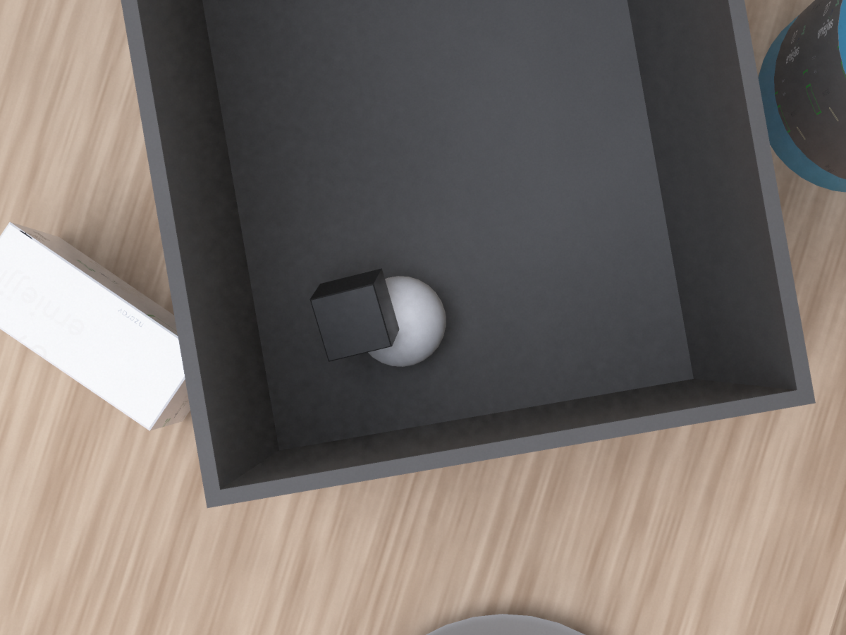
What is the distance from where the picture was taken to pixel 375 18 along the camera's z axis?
0.774 meters

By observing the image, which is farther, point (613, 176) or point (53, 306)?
point (613, 176)

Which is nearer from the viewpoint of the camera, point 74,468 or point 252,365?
point 252,365

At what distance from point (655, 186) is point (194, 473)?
0.245 meters

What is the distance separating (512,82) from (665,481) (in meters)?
0.193

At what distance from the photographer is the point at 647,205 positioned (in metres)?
0.772

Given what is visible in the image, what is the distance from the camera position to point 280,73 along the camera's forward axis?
773mm

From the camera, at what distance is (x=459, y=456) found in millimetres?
553

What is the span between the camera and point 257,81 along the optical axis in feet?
2.537

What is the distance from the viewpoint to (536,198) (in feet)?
2.532

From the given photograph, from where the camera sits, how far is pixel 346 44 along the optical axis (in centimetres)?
77.4

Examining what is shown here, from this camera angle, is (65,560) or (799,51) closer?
(799,51)

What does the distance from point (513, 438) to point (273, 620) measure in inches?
10.06

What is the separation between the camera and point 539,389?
2.527ft

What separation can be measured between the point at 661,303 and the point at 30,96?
0.988 feet

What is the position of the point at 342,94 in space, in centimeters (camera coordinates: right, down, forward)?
(-3.7, -10.1, 77.3)

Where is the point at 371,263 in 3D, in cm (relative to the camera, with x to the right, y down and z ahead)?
(-2.3, -2.4, 77.2)
